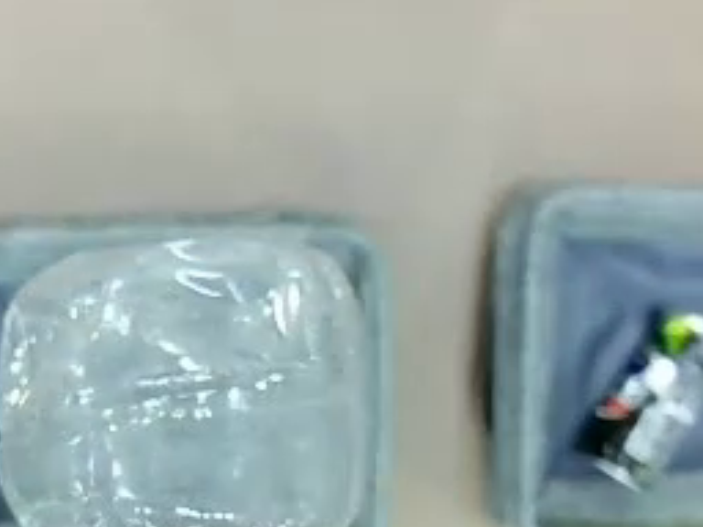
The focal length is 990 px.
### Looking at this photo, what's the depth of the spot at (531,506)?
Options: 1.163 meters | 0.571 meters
0.571 meters

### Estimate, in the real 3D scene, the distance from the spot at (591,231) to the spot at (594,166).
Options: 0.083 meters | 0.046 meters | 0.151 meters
0.046 meters

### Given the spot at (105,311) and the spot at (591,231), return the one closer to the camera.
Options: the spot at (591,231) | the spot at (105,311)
the spot at (105,311)

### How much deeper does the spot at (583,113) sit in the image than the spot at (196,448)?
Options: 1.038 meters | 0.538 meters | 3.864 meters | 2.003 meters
0.538 meters

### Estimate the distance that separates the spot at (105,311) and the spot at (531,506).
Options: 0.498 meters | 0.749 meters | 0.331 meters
0.498 meters

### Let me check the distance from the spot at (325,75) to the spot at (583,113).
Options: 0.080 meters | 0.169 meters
0.169 meters

